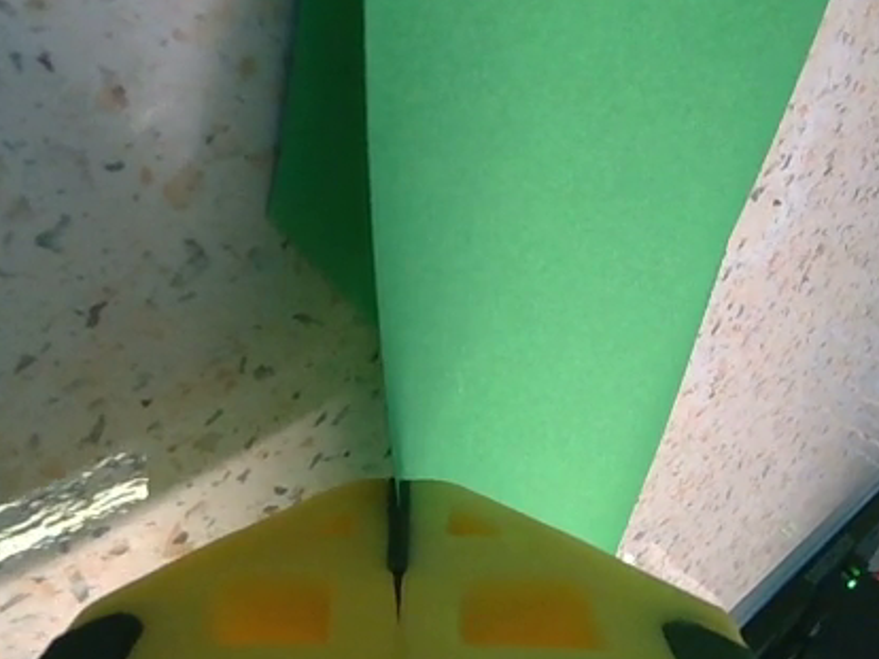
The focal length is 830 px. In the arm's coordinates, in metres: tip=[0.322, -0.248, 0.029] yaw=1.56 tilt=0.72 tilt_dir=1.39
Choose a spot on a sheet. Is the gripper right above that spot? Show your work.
Sheet: at (559, 96)
Where the gripper would land: (306, 432)
Error right in the picture ≈ 0.038 m
Error up in the picture ≈ 0.036 m
Picture right, in the arm's axes = (cos(yaw), sin(yaw)) = (cos(1.56), sin(1.56)) = (0.011, 1.000)
Picture up, in the arm's axes = (-sin(yaw), cos(yaw)) = (-1.000, 0.011)
Move = error right * picture right + error up * picture up = 0.038 * (0.011, 1.000) + 0.036 * (-1.000, 0.011) = (-0.036, 0.038) m
Goal = tip + move = (0.322, -0.248) + (-0.036, 0.038) = (0.286, -0.210) m
Distance to move = sqrt((-0.036)^2 + 0.038^2) = 0.052 m
Lined up (within 0.02 m)? 0.052 >= 0.02, so no
